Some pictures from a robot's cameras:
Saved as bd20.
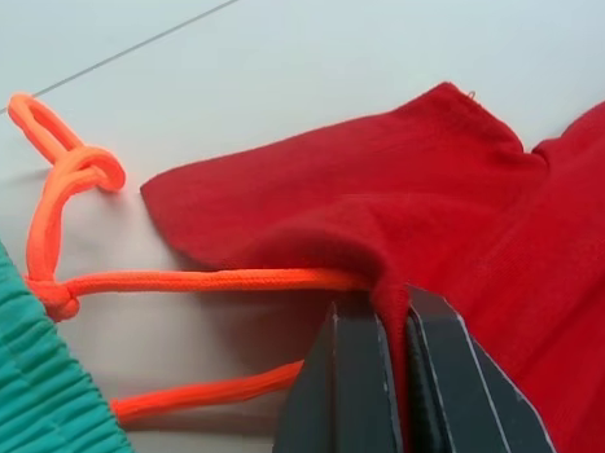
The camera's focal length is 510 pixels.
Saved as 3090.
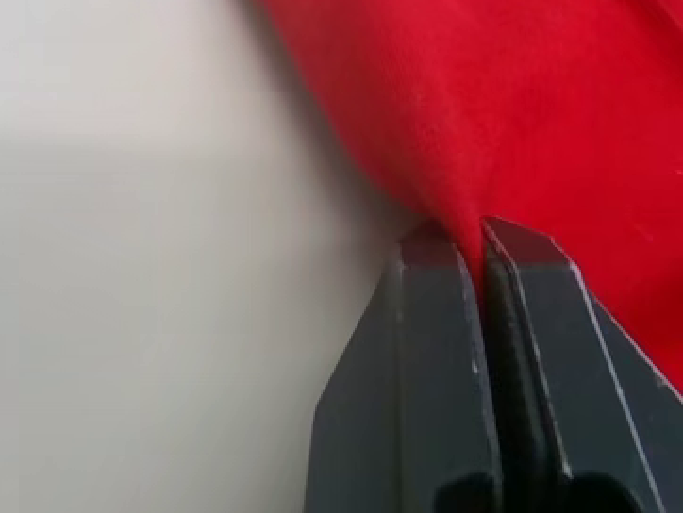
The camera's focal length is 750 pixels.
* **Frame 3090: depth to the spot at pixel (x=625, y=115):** 13 cm
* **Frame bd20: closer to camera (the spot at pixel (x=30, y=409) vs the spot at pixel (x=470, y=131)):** The spot at pixel (x=30, y=409)
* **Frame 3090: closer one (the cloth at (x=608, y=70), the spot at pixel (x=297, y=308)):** The spot at pixel (x=297, y=308)
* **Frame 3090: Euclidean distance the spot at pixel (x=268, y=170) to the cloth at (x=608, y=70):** 7 cm
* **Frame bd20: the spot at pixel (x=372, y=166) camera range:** 14 cm
